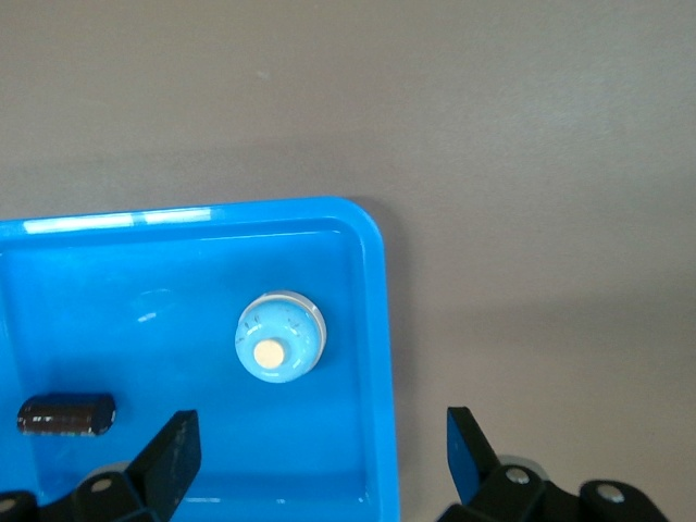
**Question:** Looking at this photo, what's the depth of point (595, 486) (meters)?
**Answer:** About 0.098m.

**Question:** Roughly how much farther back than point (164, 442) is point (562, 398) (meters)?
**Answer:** About 0.181m.

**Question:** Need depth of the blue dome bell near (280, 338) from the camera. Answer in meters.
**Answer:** About 0.276m.

